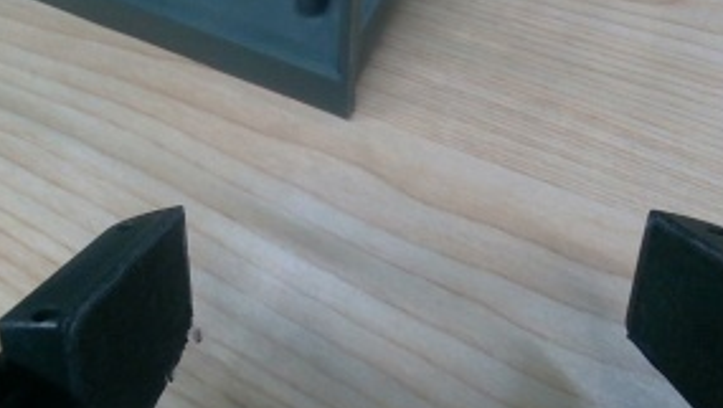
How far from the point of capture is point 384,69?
0.536 feet

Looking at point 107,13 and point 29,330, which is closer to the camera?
point 29,330

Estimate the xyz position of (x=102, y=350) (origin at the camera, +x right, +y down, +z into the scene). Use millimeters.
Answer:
(-32, 18, 66)

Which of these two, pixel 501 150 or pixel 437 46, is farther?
pixel 437 46

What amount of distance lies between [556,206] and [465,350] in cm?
4.6

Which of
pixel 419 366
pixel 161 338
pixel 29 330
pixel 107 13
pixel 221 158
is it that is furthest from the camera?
pixel 107 13

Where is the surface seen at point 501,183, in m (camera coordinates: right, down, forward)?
(0.035, -0.005, 0.141)

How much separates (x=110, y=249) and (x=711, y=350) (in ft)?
0.277

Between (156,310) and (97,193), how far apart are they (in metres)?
0.069

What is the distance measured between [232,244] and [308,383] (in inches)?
1.48

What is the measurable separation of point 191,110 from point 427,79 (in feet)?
0.221

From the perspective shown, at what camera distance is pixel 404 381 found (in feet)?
0.366

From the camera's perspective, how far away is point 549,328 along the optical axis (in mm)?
119

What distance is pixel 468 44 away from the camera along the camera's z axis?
0.170 meters

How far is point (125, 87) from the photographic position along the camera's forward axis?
157mm

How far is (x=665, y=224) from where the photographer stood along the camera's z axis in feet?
0.274

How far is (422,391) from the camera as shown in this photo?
0.111m

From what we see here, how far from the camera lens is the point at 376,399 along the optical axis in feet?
0.360

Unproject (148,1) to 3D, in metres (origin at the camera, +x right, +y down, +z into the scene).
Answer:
(-0.061, -0.058, 0.156)

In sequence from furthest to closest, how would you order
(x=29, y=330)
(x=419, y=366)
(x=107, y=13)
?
(x=107, y=13)
(x=419, y=366)
(x=29, y=330)

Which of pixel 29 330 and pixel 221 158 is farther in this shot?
pixel 221 158

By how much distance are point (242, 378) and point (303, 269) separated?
2.7 centimetres

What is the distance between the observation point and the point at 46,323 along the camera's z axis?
0.197 ft
